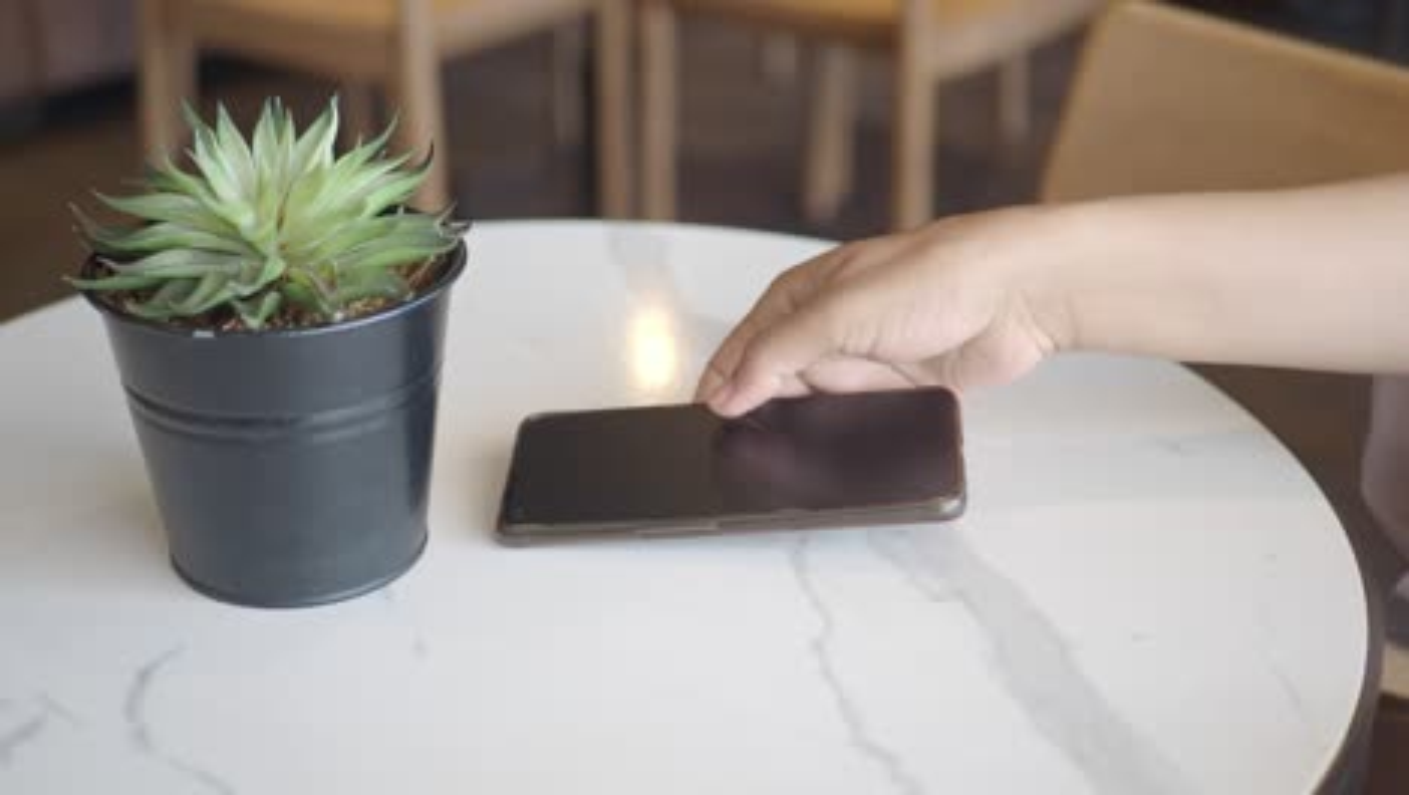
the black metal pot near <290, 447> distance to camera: 92.8 cm
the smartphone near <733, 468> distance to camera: 101.7 cm
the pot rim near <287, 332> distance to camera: 90.2 cm
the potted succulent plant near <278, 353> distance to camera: 90.8 cm
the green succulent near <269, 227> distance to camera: 90.8 cm
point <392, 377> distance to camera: 93.4 cm
